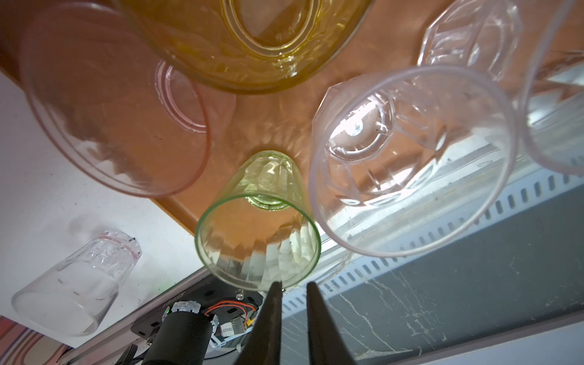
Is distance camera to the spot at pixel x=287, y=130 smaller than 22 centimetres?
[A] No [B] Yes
[B] Yes
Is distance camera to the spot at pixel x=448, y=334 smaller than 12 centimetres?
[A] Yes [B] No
[B] No
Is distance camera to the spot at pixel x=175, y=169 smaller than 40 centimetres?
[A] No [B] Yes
[B] Yes
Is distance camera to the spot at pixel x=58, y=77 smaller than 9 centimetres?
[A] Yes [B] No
[B] No
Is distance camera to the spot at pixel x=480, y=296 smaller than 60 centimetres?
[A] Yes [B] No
[A] Yes
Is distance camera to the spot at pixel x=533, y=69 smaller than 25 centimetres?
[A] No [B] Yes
[B] Yes
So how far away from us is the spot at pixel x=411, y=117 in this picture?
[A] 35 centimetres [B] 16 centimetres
[B] 16 centimetres
